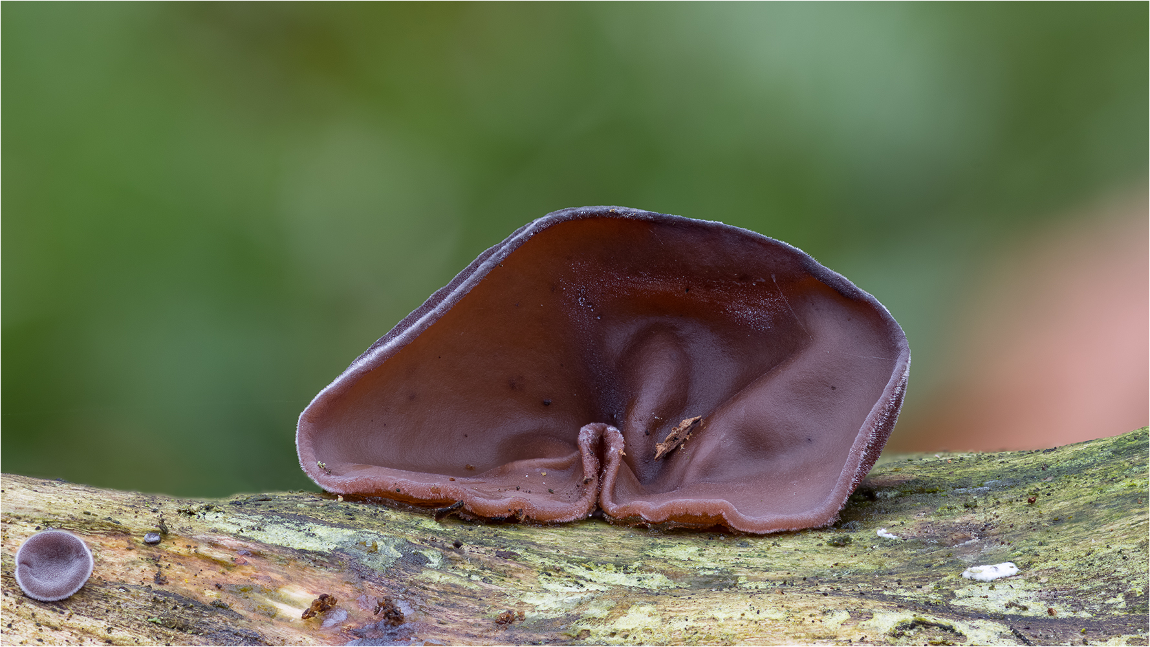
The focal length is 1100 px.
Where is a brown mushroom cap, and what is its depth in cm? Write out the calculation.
Pixel: (623, 382)
Edges: (301, 415), (909, 360)
Size in the image = sqrt((909 - 301)^2 + (415 - 360)^2) = 610 px
Actual size: about 5.0 cm
Distance = focal length * actual size / size in the image = 1100 * 5.0 / 610 = 9.0 cm
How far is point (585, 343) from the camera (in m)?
0.094
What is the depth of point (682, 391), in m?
0.094
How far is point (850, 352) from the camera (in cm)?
8.9
